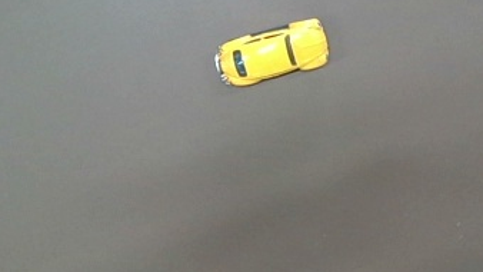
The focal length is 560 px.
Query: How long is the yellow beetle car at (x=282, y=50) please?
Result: Roughly 4.4 inches.
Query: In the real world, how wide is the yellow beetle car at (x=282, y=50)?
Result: Roughly 1.8 inches.
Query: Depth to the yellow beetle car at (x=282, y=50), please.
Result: Roughly 20.6 inches.
